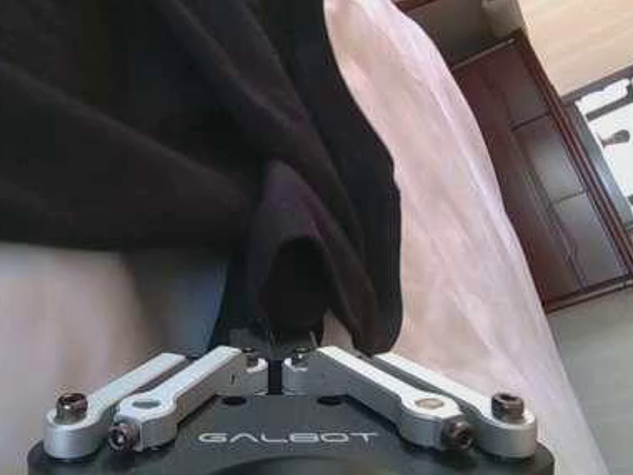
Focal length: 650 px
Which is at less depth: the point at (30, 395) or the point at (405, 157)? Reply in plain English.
Between the point at (405, 157) and the point at (30, 395), the nearer to the camera turns out to be the point at (30, 395).
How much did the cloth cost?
I can't tell the cloth's price from a photo.
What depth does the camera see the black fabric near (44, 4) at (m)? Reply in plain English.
The camera depth at the black fabric near (44, 4) is 0.199m.
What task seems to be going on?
Handling a piece of cloth
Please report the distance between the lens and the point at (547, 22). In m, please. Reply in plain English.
Along the camera's viewing axis, the point at (547, 22) is 3.281m out.
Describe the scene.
A metal gripper is close to a large piece of dark cloth, with pale fabric behind it. Dark reddish-brown wooden furniture stands in the background on the right, and the view looks tilted.
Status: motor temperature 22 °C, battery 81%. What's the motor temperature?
The motor temperature is 22 °C.
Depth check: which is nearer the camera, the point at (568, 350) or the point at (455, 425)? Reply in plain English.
Comparing the point at (568, 350) and the point at (455, 425), the smaller distance from the camera belongs to the point at (455, 425).
